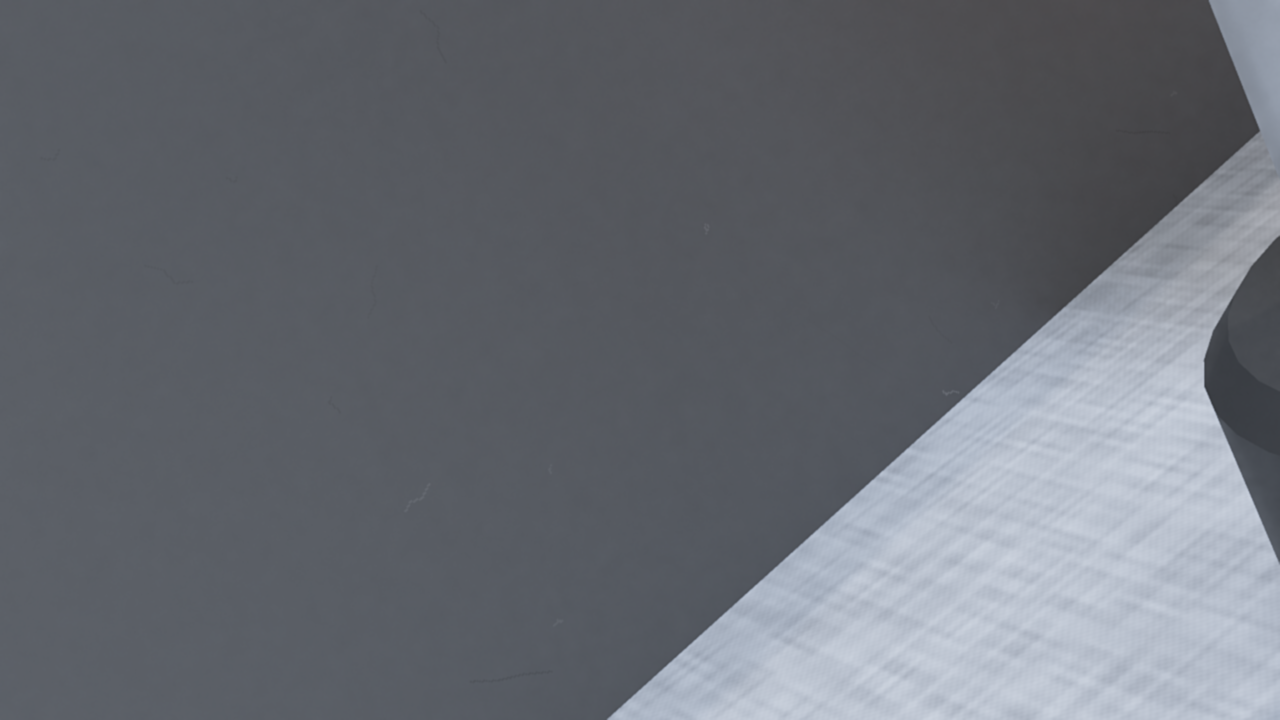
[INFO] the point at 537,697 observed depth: 11.0 inches
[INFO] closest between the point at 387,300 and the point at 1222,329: the point at 1222,329
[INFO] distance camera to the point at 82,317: 9.6 inches
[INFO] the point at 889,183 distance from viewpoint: 12.2 inches
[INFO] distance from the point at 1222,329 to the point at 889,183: 3.6 inches
